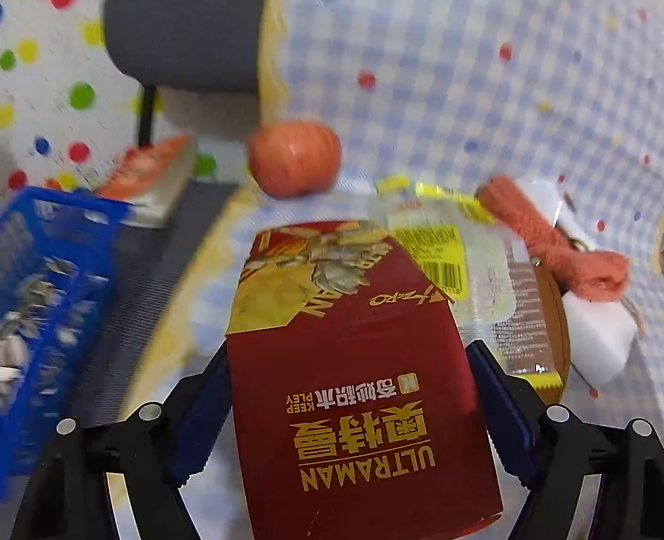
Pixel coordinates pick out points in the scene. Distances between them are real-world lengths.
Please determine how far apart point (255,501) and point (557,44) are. 38.3 cm.
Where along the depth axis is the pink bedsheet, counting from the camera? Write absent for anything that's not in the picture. absent
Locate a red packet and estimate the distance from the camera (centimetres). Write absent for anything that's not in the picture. (355,402), 9.4 cm
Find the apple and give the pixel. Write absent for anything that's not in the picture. (295,157)
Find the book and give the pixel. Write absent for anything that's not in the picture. (153,173)
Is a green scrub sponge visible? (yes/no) No.
